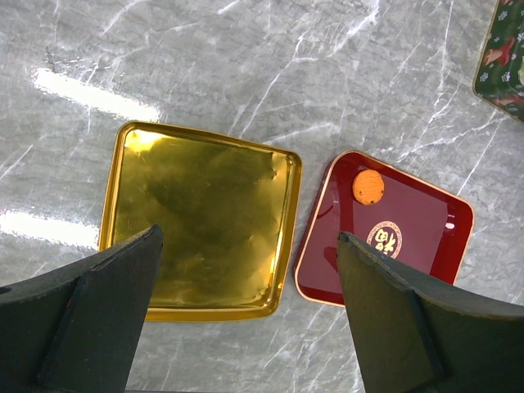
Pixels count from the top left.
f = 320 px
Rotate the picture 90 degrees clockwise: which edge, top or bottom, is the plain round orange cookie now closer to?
Bottom
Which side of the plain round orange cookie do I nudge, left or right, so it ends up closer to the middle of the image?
Right
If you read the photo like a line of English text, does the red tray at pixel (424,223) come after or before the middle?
After
